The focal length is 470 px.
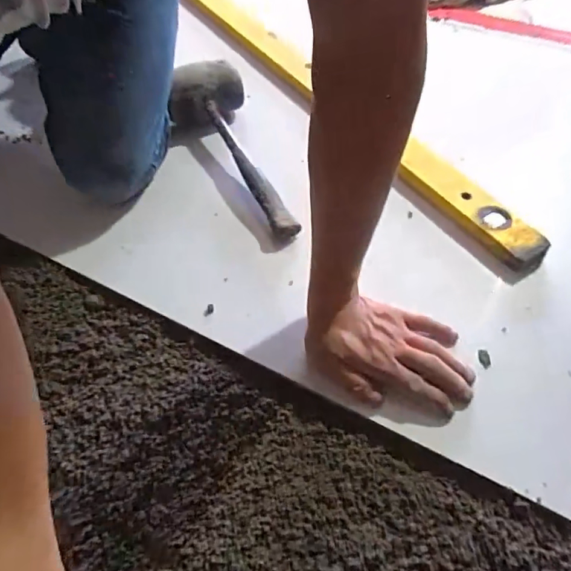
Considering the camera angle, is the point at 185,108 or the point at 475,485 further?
the point at 185,108

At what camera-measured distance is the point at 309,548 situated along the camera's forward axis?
15.19 inches

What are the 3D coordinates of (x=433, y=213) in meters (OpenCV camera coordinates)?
(0.183, -0.089, 0.583)

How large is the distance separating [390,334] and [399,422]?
8.3 cm

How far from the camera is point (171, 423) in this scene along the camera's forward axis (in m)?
0.453

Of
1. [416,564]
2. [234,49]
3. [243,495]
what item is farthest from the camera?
[234,49]

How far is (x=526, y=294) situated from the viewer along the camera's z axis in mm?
537

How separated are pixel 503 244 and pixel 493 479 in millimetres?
264

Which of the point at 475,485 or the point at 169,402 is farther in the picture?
the point at 169,402

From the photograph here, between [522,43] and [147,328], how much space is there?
0.787 m

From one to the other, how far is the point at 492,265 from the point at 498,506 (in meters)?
0.263

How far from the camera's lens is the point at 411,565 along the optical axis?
374 mm

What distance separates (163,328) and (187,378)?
0.069 metres

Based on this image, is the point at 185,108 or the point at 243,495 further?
the point at 185,108

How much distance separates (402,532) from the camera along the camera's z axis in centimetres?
38.8

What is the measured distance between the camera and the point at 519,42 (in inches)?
32.10

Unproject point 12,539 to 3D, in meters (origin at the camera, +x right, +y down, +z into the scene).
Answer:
(-0.093, 0.086, 0.160)

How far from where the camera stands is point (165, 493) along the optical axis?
0.415 metres

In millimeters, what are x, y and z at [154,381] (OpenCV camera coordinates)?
(-133, 97, 479)

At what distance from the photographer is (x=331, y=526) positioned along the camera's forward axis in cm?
39.5

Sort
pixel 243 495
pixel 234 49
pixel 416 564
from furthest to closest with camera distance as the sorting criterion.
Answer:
pixel 234 49, pixel 243 495, pixel 416 564

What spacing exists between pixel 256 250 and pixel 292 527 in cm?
30.5

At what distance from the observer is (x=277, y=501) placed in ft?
1.343
